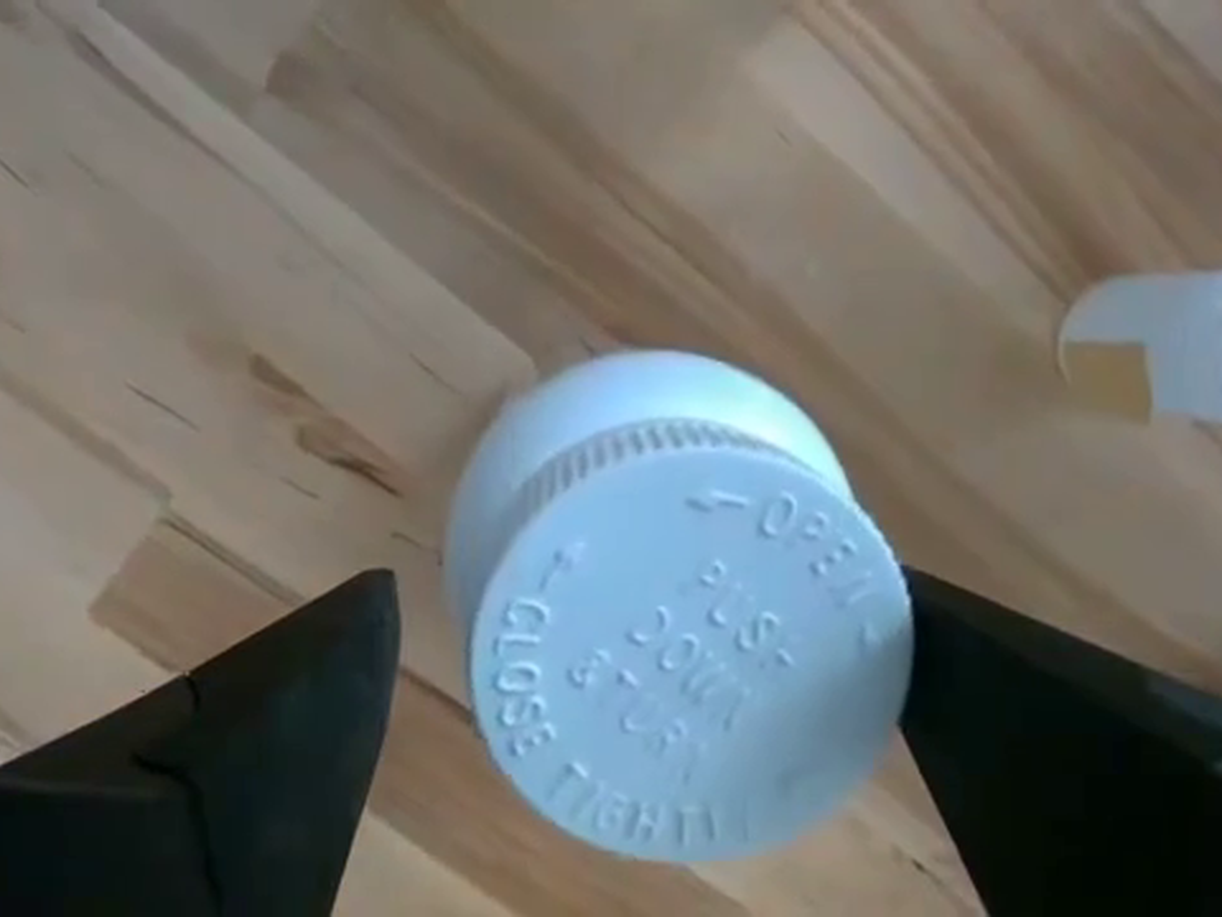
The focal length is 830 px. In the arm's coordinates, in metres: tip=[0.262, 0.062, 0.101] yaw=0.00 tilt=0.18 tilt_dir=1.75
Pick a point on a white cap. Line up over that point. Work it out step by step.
White cap: at (673, 576)
Where the gripper would land: (647, 600)
Error right in the picture ≈ 0.001 m
Error up in the picture ≈ 0.010 m
Picture right, in the arm's axes = (cos(yaw), sin(yaw)) = (cos(0.00), sin(0.00)) = (1.000, 0.000)
Picture up, in the arm's axes = (-sin(yaw), cos(yaw)) = (0.000, 1.000)
Move = error right × picture right + error up × picture up = 0.001 × (1.000, 0.000) + 0.010 × (0.000, 1.000) = (0.001, 0.010) m
Target = tip + move = (0.262, 0.062) + (0.001, 0.010) = (0.263, 0.072) m
Distance to move = √(0.001² + 0.010²) = 0.010 m
Lined up before moving (within 0.02 m)? 0.010 < 0.02, so yes
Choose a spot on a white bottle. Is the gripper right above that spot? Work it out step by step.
White bottle: at (1218, 345)
Where the gripper would land: (647, 600)
Error right in the picture ≈ 0.118 m
Error up in the picture ≈ 0.032 m
Picture right, in the arm's axes = (cos(yaw), sin(yaw)) = (cos(0.00), sin(0.00)) = (1.000, 0.000)
Picture up, in the arm's axes = (-sin(yaw), cos(yaw)) = (0.000, 1.000)
Move = error right × picture right + error up × picture up = 0.118 × (1.000, 0.000) + 0.032 × (0.000, 1.000) = (0.118, 0.032) m
Target = tip + move = (0.262, 0.062) + (0.118, 0.032) = (0.380, 0.094) m
Distance to move = √(0.118² + 0.032²) = 0.122 m
Lined up (within 0.02 m)? 0.122 ≥ 0.02, so no
